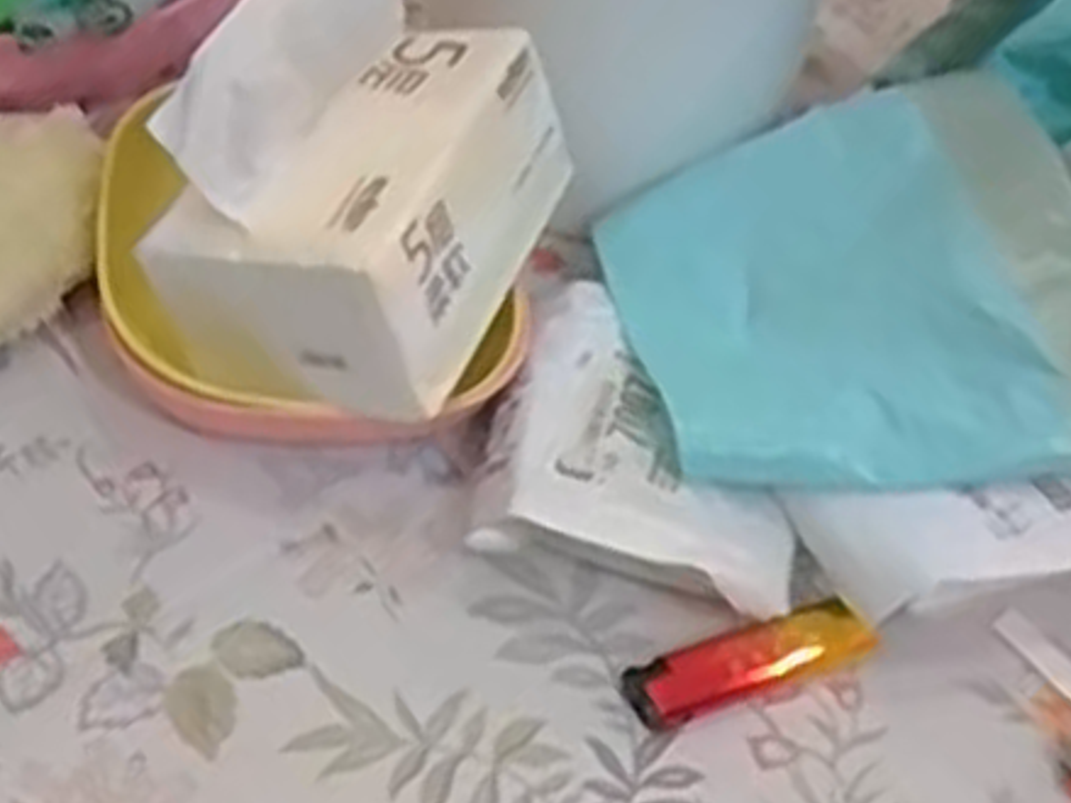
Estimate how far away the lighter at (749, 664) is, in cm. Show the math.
Opposite edges: (629, 704), (862, 621)
True size: about 7.3 cm
Apparent size = sqrt((862 - 629)^2 + (704 - 621)^2) = 247 px
Focal length: about 1630 px
Distance = focal length * true size / apparent size = 1630 * 7.3 / 247 = 48.2 cm
